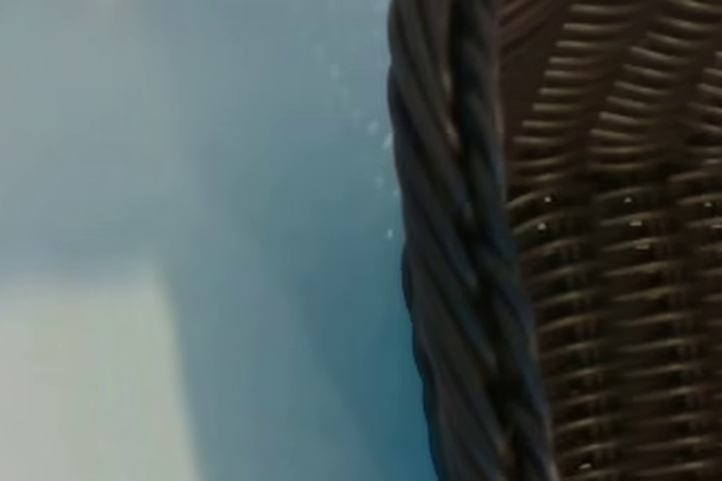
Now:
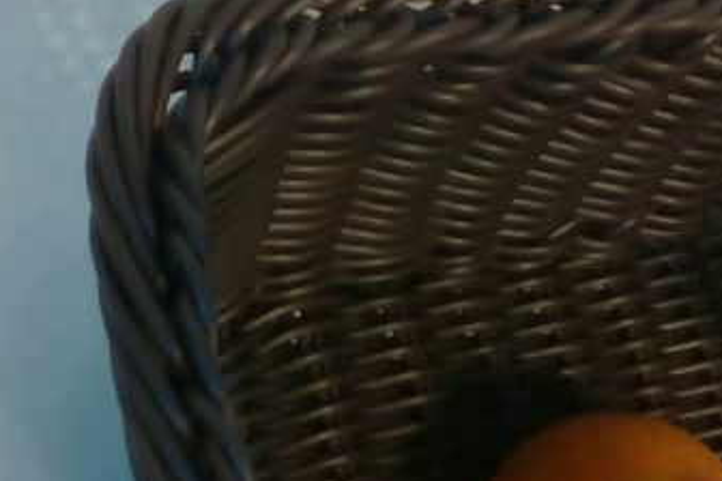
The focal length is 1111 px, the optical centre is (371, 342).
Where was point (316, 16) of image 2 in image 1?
out of view
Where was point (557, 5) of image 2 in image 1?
out of view
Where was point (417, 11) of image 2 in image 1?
out of view
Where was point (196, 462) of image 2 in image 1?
[482, 314]
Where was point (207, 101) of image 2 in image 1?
out of view
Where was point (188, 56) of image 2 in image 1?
out of view
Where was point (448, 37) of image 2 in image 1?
out of view
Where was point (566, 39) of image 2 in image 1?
out of view
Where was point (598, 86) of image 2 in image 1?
out of view
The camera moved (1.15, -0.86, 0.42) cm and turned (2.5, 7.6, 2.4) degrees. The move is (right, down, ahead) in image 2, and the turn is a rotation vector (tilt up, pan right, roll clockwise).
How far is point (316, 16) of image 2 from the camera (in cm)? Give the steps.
Same point in image 1: out of view, so can't triangulate
Depth by eye ≈ 10.0 cm
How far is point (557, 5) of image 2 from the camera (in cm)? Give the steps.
Same point in image 1: out of view, so can't triangulate
Depth by eye ≈ 10.9 cm
